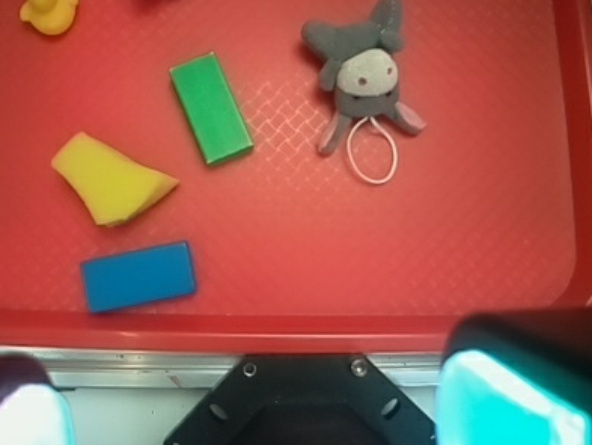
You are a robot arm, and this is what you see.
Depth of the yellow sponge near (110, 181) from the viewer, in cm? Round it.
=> 26 centimeters or so.
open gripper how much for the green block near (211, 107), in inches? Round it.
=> 1 inch, roughly.
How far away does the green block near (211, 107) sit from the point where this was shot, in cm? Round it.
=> I'd say 28 centimeters.
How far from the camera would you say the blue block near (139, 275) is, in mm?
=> Somewhere near 271 millimeters.
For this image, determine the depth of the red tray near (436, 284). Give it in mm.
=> The camera is 284 millimeters from the red tray near (436, 284).
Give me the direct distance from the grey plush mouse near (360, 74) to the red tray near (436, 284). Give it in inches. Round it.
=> Close to 5 inches.
